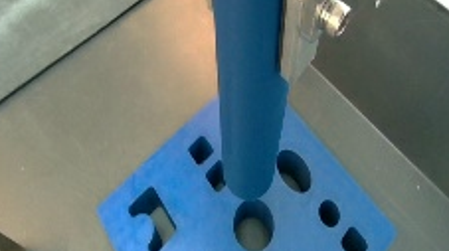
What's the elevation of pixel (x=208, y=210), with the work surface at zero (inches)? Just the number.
2
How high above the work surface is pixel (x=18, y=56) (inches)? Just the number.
1
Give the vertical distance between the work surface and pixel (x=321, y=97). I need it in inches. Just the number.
0
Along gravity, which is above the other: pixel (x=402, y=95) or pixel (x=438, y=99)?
pixel (x=438, y=99)
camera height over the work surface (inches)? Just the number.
15
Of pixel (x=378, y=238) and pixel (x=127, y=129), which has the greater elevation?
pixel (x=378, y=238)
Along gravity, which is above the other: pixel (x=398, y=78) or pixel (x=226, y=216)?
pixel (x=398, y=78)
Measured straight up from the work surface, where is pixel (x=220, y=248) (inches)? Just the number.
2
